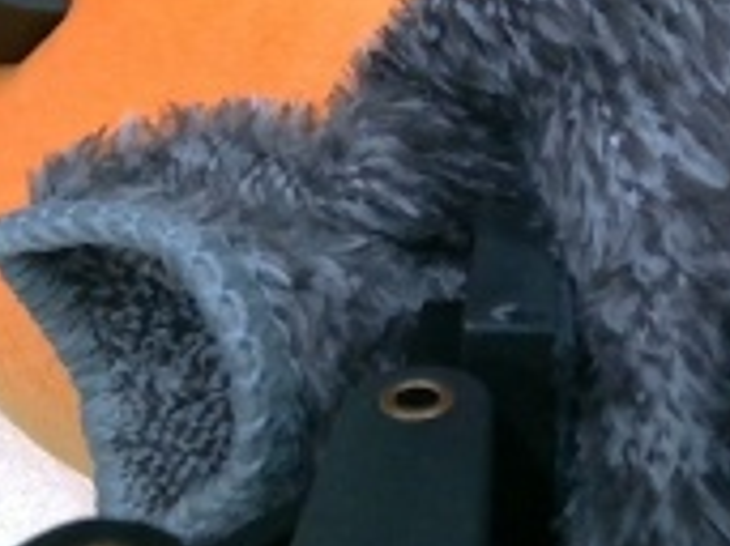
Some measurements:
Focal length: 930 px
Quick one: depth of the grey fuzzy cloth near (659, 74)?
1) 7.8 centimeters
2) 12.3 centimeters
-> 1
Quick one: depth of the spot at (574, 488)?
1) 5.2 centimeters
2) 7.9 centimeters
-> 2
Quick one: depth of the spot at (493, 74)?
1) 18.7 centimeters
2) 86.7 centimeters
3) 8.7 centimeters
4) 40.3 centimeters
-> 3
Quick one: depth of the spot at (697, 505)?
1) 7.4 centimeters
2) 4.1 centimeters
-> 1
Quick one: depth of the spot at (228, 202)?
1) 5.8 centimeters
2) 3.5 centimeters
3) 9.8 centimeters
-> 3
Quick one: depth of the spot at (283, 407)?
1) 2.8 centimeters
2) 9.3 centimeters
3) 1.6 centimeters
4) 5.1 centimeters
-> 2
